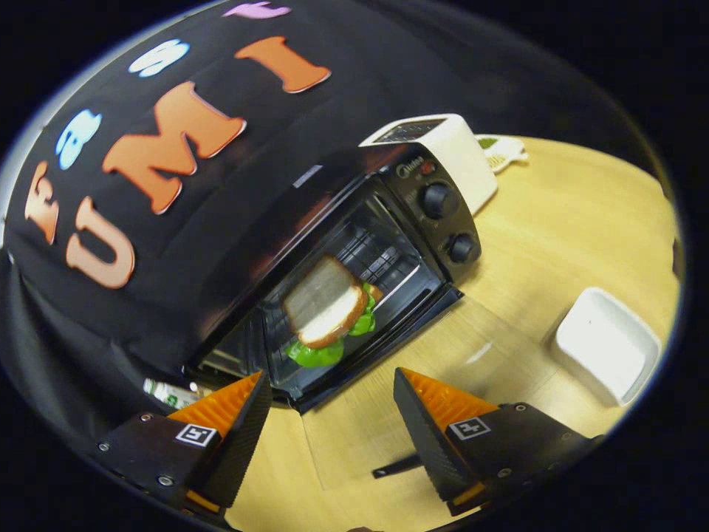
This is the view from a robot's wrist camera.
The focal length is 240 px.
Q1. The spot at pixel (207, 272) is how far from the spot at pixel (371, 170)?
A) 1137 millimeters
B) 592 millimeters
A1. B

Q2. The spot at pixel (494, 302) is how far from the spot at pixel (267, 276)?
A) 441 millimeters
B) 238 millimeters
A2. B

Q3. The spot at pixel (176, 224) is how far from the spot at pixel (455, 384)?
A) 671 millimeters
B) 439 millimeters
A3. A

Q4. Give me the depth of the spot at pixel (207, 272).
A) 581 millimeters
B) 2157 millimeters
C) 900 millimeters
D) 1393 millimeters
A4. A

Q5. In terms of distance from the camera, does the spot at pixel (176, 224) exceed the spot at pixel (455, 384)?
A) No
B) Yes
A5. B

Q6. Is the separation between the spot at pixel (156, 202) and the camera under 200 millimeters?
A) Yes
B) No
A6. B

